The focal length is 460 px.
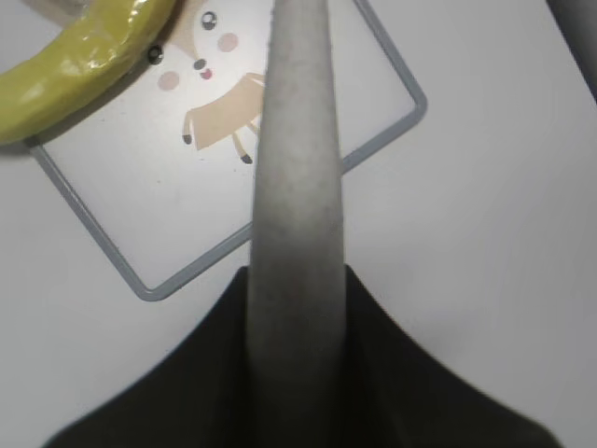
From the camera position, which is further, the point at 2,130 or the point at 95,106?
the point at 95,106

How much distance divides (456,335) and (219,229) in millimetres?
176

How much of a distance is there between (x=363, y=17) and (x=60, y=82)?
18.2 centimetres

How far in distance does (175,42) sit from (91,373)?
8.63 inches

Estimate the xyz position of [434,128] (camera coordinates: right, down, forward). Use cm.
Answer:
(8.8, -5.1, 30.1)

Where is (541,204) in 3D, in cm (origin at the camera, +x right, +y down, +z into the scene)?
(16.2, -0.1, 30.9)

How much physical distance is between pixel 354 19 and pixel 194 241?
173 mm

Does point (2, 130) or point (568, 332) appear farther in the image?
point (568, 332)

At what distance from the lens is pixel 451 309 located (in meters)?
0.31

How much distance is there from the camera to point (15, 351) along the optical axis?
29.7cm

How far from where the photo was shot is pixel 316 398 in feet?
0.28

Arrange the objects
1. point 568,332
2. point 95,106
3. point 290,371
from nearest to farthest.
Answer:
1. point 290,371
2. point 95,106
3. point 568,332

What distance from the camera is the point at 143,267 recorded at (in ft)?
0.96

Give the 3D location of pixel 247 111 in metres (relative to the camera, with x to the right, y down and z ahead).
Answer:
(-0.033, -0.060, 0.290)

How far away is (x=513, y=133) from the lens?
0.997 ft

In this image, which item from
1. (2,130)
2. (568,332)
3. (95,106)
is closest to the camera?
(2,130)

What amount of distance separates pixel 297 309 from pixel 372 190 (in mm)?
225

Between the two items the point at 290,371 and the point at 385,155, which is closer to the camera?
the point at 290,371

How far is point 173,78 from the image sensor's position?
285 mm

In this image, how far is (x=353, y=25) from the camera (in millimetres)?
290

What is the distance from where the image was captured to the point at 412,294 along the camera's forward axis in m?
0.31

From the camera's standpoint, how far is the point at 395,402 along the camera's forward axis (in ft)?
0.21

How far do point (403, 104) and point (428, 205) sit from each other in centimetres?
6.9
